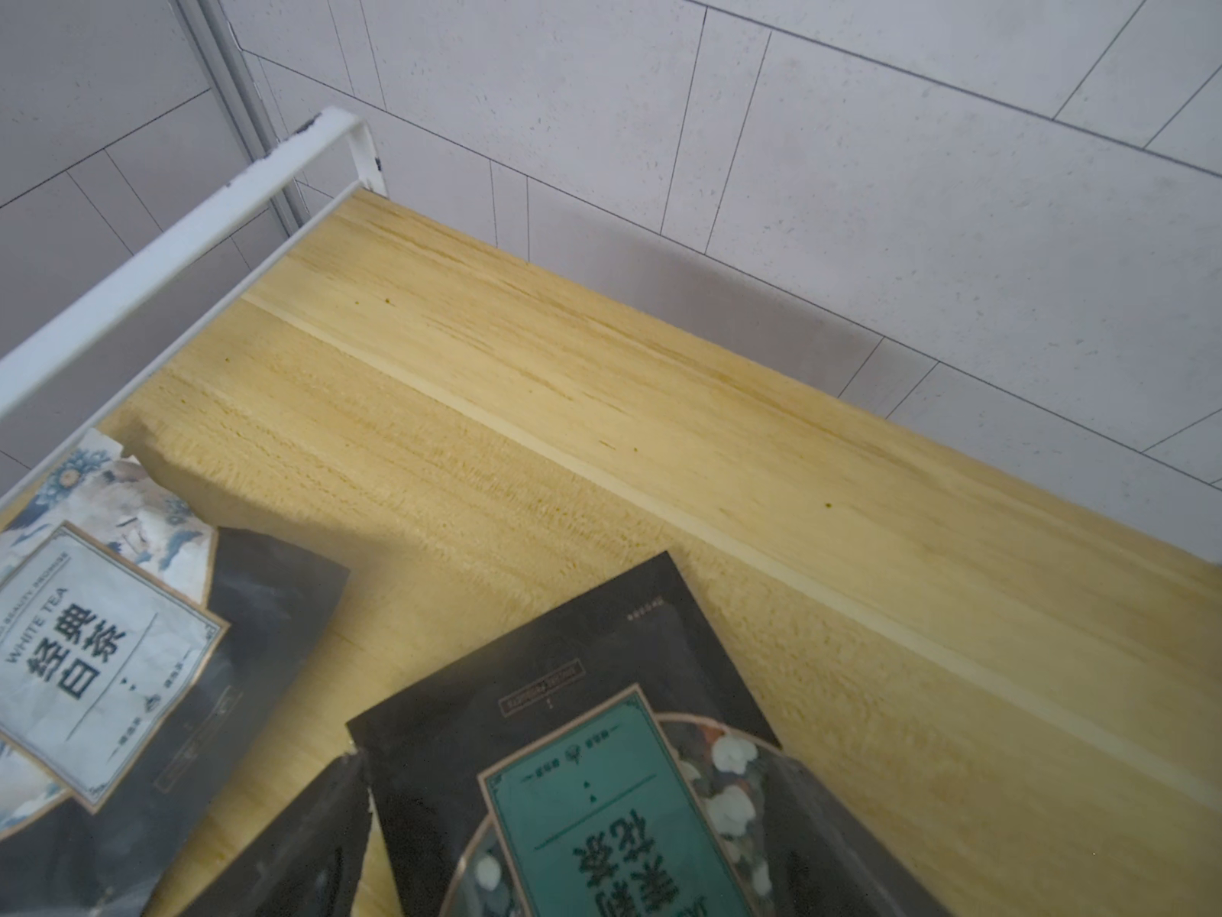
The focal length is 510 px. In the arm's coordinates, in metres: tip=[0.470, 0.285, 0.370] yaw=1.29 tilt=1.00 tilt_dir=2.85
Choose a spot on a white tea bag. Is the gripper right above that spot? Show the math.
White tea bag: pixel (66, 659)
Spot straight below the gripper: (565, 780)
Gap right in the picture ≈ -0.104 m
Gap up in the picture ≈ 0.020 m
Picture right, in the arm's axes = (cos(yaw), sin(yaw)) = (cos(1.29), sin(1.29)) = (0.277, 0.961)
Picture up, in the arm's axes = (-sin(yaw), cos(yaw)) = (-0.961, 0.277)
Move = gap right × picture right + gap up × picture up = -0.104 × (0.277, 0.961) + 0.020 × (-0.961, 0.277) = (-0.048, -0.094) m
Goal = tip + move = (0.470, 0.285) + (-0.048, -0.094) = (0.422, 0.191) m
Distance to move = √((-0.048)² + (-0.094)²) = 0.106 m
Lined up (within 0.02 m)? 0.106 ≥ 0.02, so no
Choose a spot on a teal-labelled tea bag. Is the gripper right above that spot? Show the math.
Teal-labelled tea bag: pixel (589, 793)
Spot straight below the gripper: (565, 780)
Gap right in the picture ≈ 0.005 m
Gap up in the picture ≈ -0.002 m
Picture right, in the arm's axes = (cos(yaw), sin(yaw)) = (cos(1.29), sin(1.29)) = (0.277, 0.961)
Picture up, in the arm's axes = (-sin(yaw), cos(yaw)) = (-0.961, 0.277)
Move = gap right × picture right + gap up × picture up = 0.005 × (0.277, 0.961) + (-0.002) × (-0.961, 0.277) = (0.003, 0.004) m
Goal = tip + move = (0.470, 0.285) + (0.003, 0.004) = (0.473, 0.289) m
Distance to move = √(0.003² + 0.004²) = 0.005 m
Lined up (within 0.02 m)? 0.005 < 0.02, so yes
